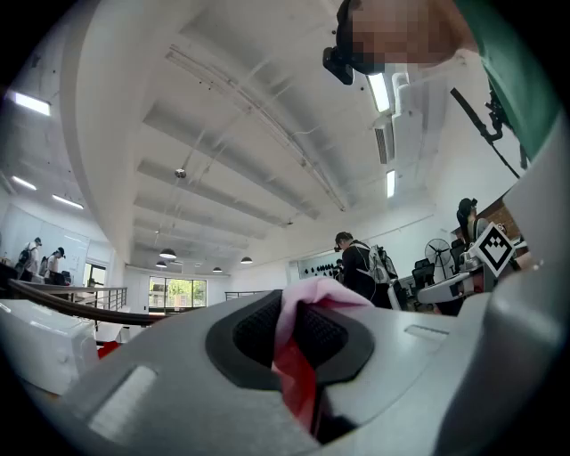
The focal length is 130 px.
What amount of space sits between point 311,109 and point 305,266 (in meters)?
6.791

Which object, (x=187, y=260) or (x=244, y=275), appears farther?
(x=244, y=275)

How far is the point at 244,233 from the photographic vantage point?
20.222ft

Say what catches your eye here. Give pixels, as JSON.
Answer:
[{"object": "cloth", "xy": [313, 297]}]

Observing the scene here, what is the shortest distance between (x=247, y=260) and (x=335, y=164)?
511.9 centimetres

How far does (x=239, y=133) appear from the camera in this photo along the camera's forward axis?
2179mm

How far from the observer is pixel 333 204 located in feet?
16.713

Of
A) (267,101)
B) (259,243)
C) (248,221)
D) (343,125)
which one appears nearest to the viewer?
(267,101)

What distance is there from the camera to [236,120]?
193.8cm

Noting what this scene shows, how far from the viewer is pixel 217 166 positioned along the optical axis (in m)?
2.879

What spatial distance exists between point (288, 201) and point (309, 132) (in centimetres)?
246.4

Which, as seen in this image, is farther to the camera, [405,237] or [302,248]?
[302,248]

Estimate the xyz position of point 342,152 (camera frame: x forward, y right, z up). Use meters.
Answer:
(2.648, 1.304, 1.617)

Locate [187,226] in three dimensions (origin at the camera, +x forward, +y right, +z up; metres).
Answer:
(4.876, -4.004, -0.070)

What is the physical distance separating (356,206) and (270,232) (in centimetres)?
439.1

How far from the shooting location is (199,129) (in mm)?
1934

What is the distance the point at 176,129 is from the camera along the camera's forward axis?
1748 millimetres

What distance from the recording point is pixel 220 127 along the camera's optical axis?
6.591ft
